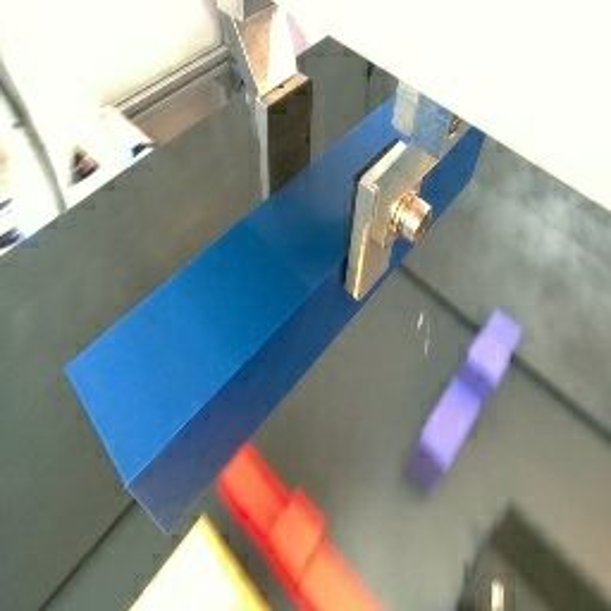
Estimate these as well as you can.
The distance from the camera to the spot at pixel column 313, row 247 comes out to 14.8cm.
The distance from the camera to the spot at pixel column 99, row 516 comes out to 35.2cm.
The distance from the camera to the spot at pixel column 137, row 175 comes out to 36.9cm.
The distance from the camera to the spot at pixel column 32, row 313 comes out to 32.0cm.
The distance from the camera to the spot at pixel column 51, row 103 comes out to 39.8cm.
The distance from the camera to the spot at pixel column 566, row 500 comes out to 38.0cm.
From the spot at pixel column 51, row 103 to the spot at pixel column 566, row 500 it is 62.5cm.
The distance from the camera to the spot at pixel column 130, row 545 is 35.7cm.
